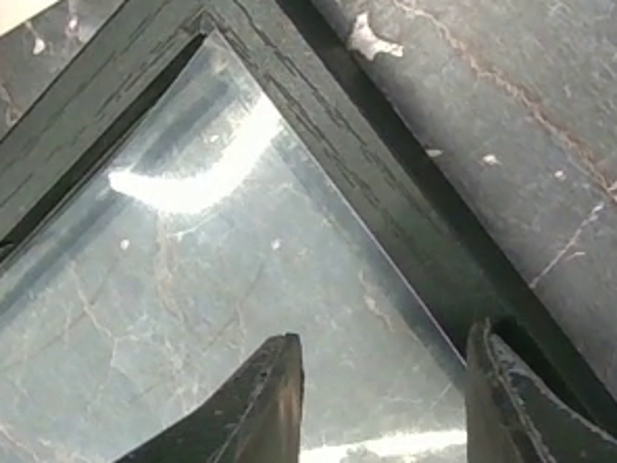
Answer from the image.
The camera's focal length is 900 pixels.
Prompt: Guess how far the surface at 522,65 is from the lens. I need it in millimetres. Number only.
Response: 155

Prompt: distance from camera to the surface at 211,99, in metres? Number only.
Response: 0.181

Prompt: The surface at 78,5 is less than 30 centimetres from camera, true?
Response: Yes

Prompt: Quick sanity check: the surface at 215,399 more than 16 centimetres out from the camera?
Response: No

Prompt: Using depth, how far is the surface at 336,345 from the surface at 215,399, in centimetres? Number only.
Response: 6.9

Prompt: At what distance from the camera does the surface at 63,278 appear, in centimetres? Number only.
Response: 20.6

